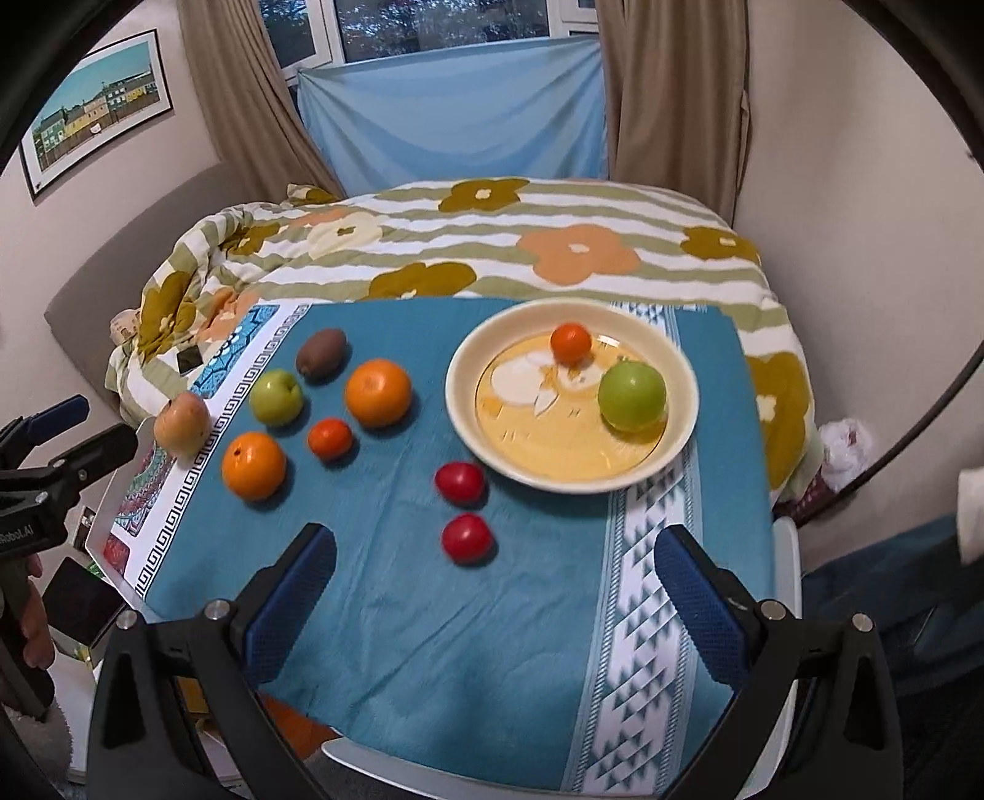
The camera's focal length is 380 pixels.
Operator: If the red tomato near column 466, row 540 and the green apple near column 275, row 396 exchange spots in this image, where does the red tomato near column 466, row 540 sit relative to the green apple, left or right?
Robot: left
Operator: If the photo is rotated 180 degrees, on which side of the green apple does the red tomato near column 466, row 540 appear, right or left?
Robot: left
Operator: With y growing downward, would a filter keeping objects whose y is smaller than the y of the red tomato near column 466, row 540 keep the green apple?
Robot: yes
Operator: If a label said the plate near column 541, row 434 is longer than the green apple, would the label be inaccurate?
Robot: no
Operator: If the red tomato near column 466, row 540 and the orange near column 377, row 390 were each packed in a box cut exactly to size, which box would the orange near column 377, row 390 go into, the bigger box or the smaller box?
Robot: the bigger box
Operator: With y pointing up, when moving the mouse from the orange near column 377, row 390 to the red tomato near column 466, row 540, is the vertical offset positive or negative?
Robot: negative
